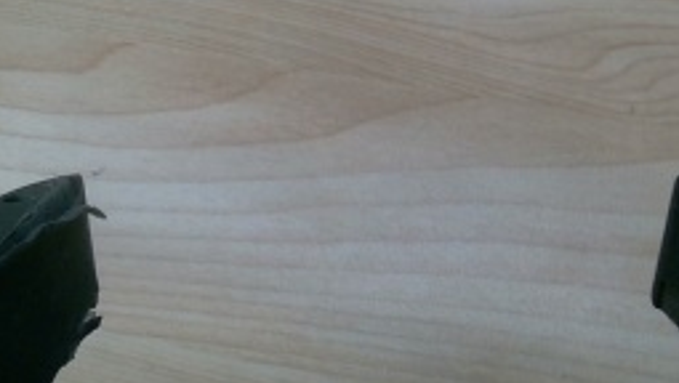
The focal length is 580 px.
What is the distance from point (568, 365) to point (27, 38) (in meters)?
0.184

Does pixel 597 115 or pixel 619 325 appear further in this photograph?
pixel 597 115

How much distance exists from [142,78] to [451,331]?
11.5 centimetres

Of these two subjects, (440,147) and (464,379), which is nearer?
(464,379)

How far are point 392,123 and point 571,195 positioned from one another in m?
0.053

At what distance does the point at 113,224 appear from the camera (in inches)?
6.21

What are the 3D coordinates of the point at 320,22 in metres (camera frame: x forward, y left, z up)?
(0.181, 0.006, 0.054)

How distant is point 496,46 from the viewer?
6.98 inches

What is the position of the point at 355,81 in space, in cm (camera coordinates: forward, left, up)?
(17.3, -0.5, 3.3)

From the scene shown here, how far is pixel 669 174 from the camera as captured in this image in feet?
0.532

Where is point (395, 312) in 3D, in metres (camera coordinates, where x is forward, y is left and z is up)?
(0.149, -0.014, -0.031)

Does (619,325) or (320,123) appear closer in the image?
(619,325)

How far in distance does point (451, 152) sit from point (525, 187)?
0.022m

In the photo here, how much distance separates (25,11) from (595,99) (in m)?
0.181

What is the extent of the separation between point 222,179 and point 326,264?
0.125ft

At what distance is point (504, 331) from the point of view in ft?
0.484

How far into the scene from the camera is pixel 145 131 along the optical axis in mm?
168

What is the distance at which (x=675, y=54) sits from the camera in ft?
0.577

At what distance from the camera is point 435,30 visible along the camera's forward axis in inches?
7.06

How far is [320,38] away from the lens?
179 millimetres

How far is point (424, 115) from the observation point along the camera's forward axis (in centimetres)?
16.9
